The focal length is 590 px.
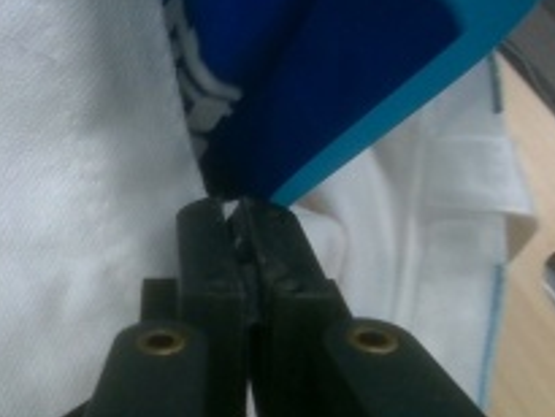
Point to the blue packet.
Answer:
(334, 44)

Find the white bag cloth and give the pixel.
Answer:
[12, 152]

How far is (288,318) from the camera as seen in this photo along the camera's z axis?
3.10 inches

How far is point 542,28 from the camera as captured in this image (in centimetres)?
143.5

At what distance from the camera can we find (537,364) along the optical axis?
0.32m

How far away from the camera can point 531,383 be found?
31.0 cm

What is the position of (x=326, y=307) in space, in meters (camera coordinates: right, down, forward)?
(0.006, 0.013, 0.080)

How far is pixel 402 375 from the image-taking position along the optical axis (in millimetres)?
69

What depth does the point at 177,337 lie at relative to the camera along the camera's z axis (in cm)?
7.2

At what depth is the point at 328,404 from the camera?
7.3 centimetres

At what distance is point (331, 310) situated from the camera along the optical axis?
8.0 cm

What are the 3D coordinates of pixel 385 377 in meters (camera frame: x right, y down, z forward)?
(0.012, 0.019, 0.068)
